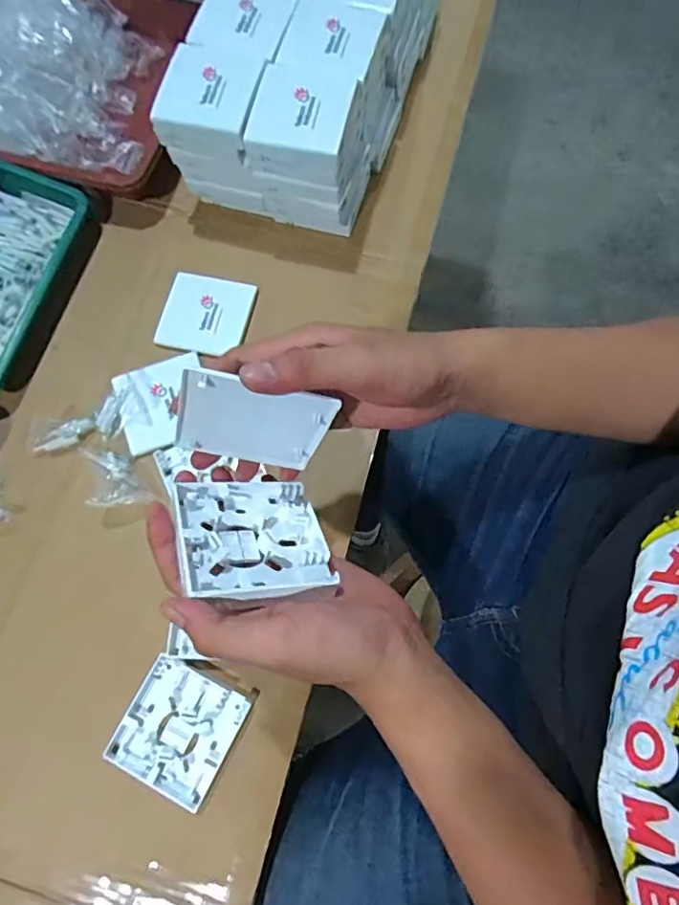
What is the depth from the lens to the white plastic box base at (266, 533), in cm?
33.0
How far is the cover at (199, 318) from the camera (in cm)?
55.2
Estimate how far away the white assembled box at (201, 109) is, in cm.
49.9
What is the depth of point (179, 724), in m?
0.430
